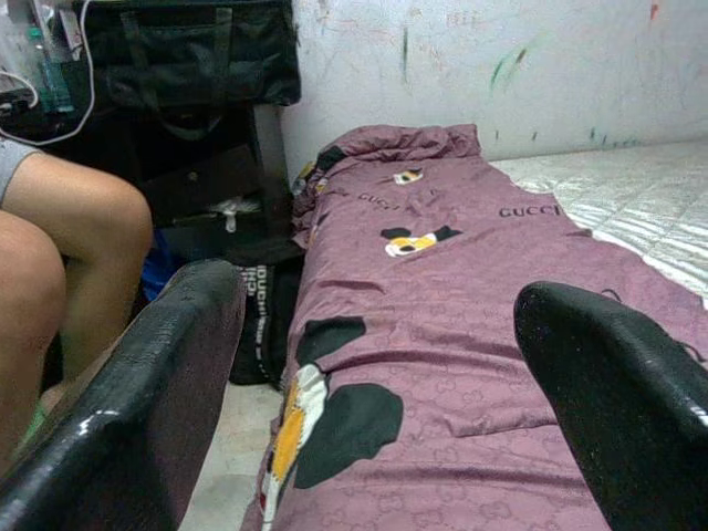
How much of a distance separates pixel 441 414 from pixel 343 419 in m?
0.08

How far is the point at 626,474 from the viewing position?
67mm

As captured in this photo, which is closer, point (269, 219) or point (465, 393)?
point (465, 393)

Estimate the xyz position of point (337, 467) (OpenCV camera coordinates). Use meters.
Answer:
(-0.012, 0.139, 0.305)

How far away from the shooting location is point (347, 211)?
91.3 cm

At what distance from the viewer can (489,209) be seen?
828 mm

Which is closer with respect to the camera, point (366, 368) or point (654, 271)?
point (366, 368)

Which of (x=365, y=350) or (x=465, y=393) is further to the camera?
(x=365, y=350)

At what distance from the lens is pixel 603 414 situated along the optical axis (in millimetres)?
72

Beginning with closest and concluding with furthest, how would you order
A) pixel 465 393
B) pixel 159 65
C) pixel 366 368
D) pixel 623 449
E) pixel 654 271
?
pixel 623 449 < pixel 465 393 < pixel 366 368 < pixel 654 271 < pixel 159 65

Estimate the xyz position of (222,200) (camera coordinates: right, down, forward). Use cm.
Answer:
(-32.2, -15.3, 108.8)

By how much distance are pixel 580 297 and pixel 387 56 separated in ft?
4.59

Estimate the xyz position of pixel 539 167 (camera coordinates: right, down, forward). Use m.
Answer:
(0.514, -0.269, 1.254)

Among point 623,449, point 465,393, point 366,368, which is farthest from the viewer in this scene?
point 366,368

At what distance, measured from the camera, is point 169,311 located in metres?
0.07

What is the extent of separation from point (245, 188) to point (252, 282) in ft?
0.75

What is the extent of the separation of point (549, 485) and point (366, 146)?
118.5cm

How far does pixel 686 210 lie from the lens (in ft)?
2.54

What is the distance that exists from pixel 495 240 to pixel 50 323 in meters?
0.58

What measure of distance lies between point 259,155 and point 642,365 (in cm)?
106.8

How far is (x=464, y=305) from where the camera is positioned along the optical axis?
18.96 inches

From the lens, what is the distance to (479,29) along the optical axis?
4.336 ft

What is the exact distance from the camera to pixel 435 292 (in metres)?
0.53
